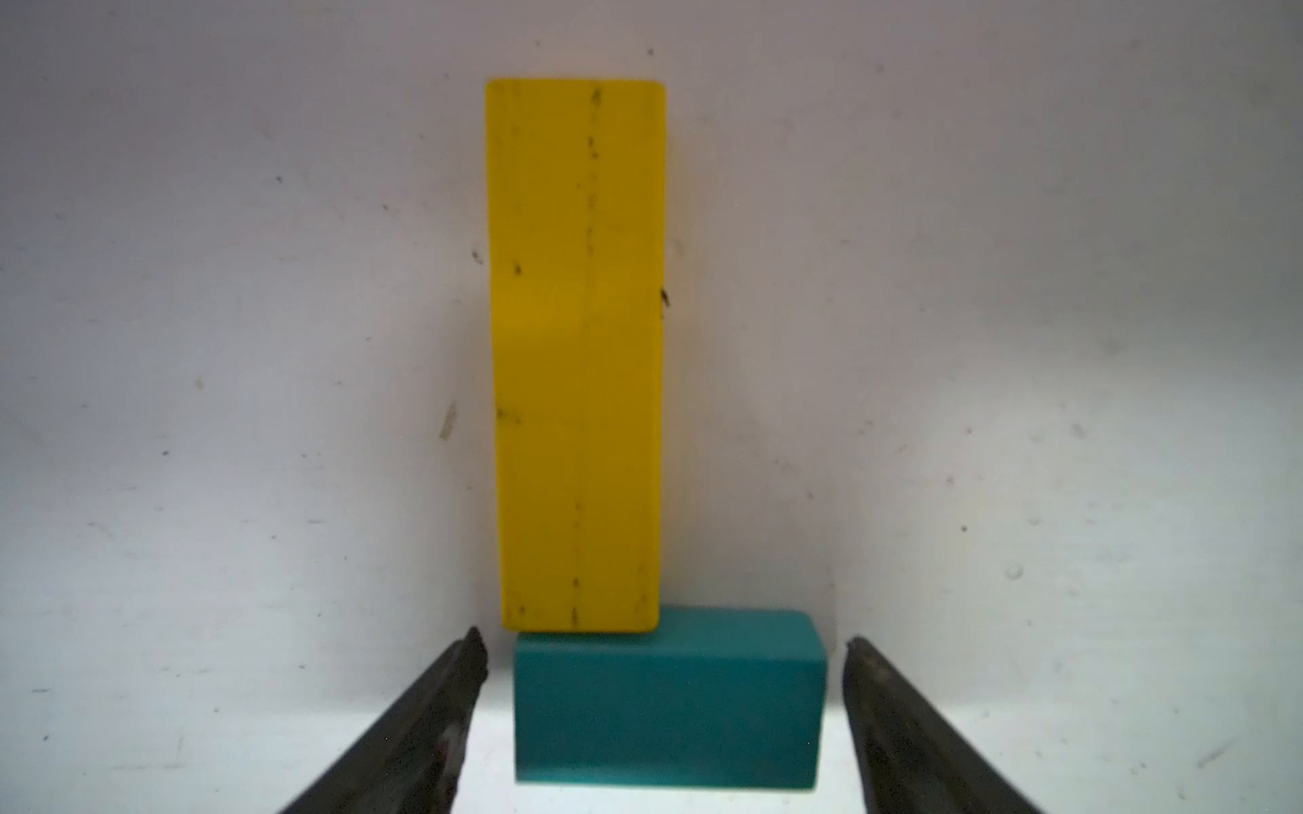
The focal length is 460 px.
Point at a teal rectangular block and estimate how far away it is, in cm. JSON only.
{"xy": [666, 696], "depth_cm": 8.7}
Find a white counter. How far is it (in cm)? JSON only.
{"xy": [213, 351], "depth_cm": 8.9}
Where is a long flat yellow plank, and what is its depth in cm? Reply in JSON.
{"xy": [579, 351], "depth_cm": 7.8}
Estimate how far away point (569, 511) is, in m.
0.08
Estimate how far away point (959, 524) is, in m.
0.10
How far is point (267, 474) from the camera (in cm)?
9.3
